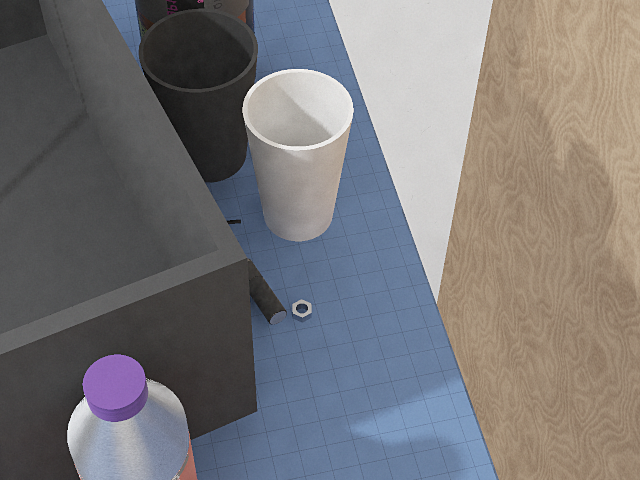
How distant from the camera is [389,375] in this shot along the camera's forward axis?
2.367ft

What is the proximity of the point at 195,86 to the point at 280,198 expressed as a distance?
0.430 feet

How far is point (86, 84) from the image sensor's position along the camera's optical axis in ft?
2.62

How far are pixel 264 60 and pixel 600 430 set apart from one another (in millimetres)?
490

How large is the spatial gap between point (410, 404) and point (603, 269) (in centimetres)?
35.1

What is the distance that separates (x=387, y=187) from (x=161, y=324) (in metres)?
0.29

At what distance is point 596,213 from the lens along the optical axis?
0.98 m

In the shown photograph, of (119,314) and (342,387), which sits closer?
(119,314)

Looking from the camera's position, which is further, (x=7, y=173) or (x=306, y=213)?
(x=7, y=173)

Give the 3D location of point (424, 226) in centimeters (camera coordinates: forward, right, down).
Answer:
(178.0, 17.0, -2.2)

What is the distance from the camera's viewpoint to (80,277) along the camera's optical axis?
29.93 inches

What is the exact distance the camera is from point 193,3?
768mm

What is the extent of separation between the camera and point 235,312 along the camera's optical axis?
0.60 meters

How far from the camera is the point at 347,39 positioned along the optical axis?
2036 millimetres

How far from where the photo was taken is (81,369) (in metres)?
0.57

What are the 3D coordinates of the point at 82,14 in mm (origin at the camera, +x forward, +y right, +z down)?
(700, -152, -144)

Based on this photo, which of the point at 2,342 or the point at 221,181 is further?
the point at 221,181
